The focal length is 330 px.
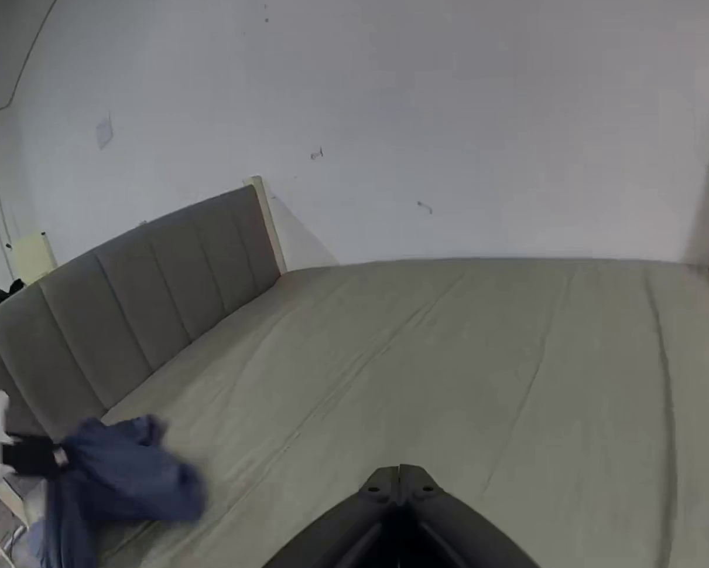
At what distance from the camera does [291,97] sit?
102.1 centimetres

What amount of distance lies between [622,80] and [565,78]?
0.163 meters

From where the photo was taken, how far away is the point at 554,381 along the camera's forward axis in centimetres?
41.2

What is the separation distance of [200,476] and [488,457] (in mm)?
405

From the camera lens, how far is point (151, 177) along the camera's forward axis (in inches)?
58.11

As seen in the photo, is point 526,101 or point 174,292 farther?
point 174,292

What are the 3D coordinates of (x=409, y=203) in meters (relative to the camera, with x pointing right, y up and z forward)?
(0.166, 0.252, 1.011)

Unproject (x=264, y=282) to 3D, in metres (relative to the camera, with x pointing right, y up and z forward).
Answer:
(-0.326, 0.009, 1.181)

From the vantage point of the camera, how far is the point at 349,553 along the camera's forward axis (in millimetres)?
60

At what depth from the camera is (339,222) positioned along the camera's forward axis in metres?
1.146

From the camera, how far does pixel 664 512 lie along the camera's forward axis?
0.579 ft

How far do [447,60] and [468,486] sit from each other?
38.74 inches

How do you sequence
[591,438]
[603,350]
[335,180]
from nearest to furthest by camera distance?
[591,438] → [603,350] → [335,180]

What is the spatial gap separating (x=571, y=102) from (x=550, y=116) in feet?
0.245

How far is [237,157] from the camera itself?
1.213 m

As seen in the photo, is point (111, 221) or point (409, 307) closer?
point (409, 307)

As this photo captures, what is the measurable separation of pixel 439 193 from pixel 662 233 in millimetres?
688

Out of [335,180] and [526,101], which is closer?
[526,101]

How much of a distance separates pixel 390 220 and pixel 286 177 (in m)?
0.414

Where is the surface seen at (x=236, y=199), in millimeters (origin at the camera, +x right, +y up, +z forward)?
(-406, 295, 1093)

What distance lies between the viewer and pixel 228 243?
1.050m

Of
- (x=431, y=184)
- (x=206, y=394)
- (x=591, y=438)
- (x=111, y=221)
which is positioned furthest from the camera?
(x=111, y=221)

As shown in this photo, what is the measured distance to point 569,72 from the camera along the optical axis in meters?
0.647
